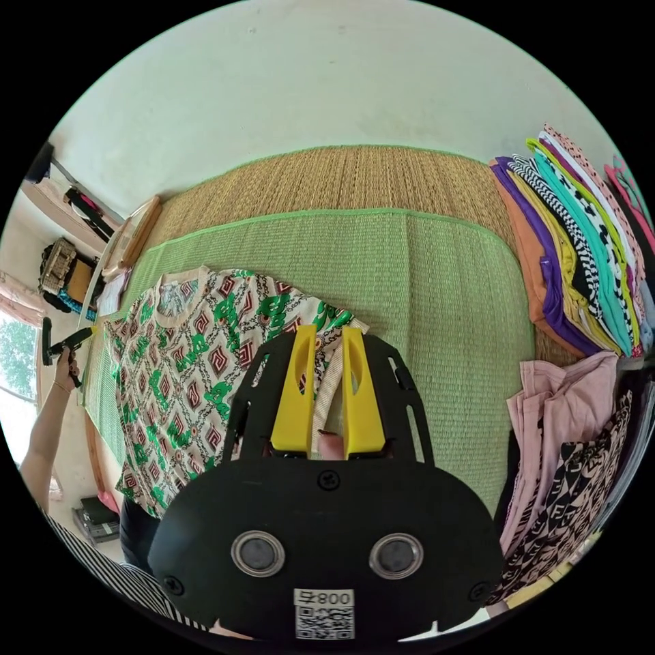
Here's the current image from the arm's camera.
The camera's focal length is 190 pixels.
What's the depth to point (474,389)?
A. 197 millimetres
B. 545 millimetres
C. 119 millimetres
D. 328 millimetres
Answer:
A. 197 millimetres
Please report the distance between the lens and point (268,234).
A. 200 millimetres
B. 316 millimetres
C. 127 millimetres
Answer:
B. 316 millimetres
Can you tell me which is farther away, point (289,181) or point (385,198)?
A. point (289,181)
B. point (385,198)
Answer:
A. point (289,181)
